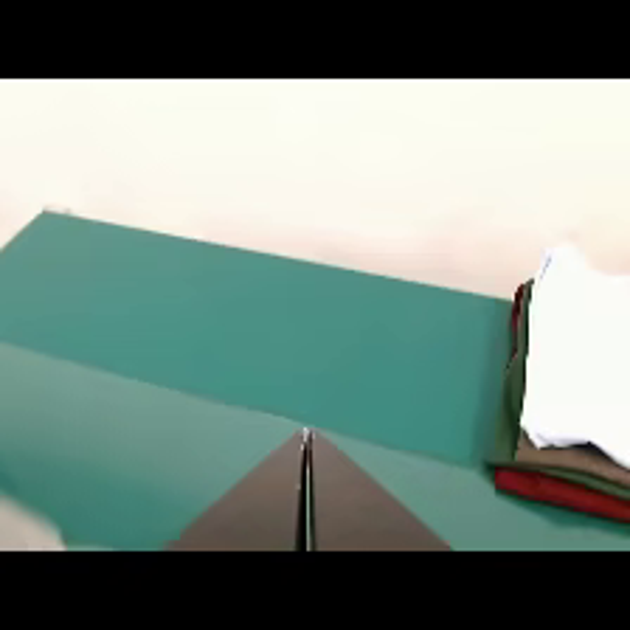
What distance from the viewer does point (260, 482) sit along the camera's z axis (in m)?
0.136

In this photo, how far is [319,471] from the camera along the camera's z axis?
0.465ft

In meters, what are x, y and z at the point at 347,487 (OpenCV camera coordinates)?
(0.015, 0.028, 0.129)

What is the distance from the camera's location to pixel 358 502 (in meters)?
0.122

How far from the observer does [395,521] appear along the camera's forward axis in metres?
0.114

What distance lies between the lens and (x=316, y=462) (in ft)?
0.484

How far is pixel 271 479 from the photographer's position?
5.36 inches

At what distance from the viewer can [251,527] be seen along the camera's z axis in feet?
0.368

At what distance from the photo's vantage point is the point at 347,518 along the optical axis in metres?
0.115

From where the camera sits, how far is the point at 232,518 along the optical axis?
117mm
